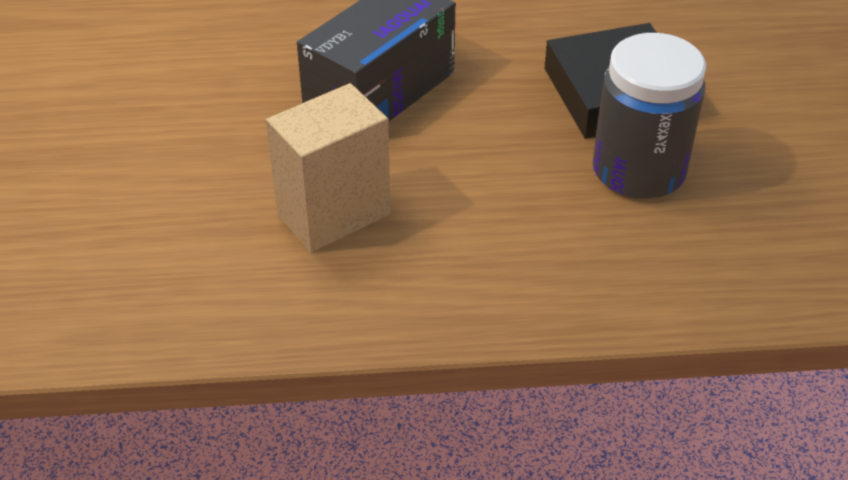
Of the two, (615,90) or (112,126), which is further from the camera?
(112,126)

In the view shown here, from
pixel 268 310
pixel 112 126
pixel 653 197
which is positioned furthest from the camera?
pixel 112 126

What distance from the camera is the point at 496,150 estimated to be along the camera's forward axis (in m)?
0.920

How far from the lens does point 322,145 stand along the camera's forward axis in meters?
0.782

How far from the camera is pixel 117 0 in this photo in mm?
1064

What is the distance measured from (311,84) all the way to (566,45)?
0.214 m

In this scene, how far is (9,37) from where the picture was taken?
3.359ft

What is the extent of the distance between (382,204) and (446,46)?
0.175 metres

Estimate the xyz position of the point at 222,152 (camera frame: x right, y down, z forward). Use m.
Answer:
(-0.158, -0.069, 0.918)

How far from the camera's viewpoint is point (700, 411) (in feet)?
4.893

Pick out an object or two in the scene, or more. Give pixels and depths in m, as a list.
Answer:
- jar (649, 115): 0.817 m

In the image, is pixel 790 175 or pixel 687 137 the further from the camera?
pixel 790 175

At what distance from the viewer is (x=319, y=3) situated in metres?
1.061

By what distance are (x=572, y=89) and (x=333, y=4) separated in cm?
25.5

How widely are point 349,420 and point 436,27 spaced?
68.6cm

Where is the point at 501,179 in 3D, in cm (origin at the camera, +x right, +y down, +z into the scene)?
(5.9, -4.6, 89.6)

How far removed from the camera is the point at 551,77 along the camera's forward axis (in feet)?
3.209

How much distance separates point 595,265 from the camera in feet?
2.734
